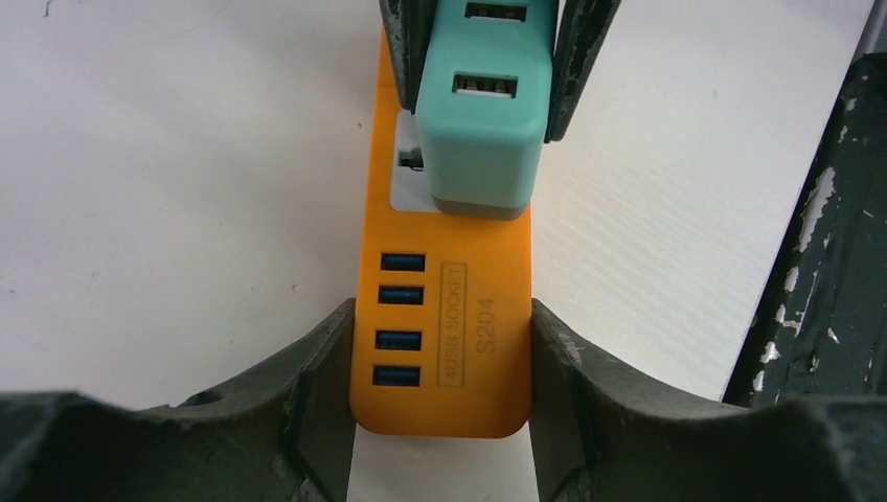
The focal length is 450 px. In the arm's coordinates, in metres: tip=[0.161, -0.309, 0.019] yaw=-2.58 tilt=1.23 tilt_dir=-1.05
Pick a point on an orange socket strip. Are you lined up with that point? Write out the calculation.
Orange socket strip: pixel (438, 386)
Where the gripper would land if lowered straight down: (444, 309)
Gap right in the image ~ -0.003 m
Gap up in the image ~ -0.026 m
Image right, in the arm's axes = (cos(yaw), sin(yaw)) = (cos(-2.58), sin(-2.58)) = (-0.846, -0.533)
Image up, in the arm's axes = (-sin(yaw), cos(yaw)) = (0.533, -0.846)
Move = gap right * image right + gap up * image up = -0.003 * (-0.846, -0.533) + (-0.026) * (0.533, -0.846) = (-0.011, 0.024) m
New position = tip + move = (0.161, -0.309) + (-0.011, 0.024) = (0.150, -0.285) m
Length of the move = sqrt((-0.011)**2 + 0.024**2) = 0.026 m
Lined up (within 0.02 m)? 0.026 >= 0.02, so no
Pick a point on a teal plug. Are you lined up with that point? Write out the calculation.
Teal plug: pixel (484, 89)
Where the gripper would land if lowered straight down: (444, 309)
Gap right in the image ~ 0.002 m
Gap up in the image ~ 0.028 m
Image right, in the arm's axes = (cos(yaw), sin(yaw)) = (cos(-2.58), sin(-2.58)) = (-0.846, -0.533)
Image up, in the arm's axes = (-sin(yaw), cos(yaw)) = (0.533, -0.846)
Move = gap right * image right + gap up * image up = 0.002 * (-0.846, -0.533) + 0.028 * (0.533, -0.846) = (0.013, -0.025) m
New position = tip + move = (0.161, -0.309) + (0.013, -0.025) = (0.174, -0.334) m
Length of the move = sqrt(0.013**2 + (-0.025)**2) = 0.028 m
Lined up (within 0.02 m)? 0.028 >= 0.02, so no
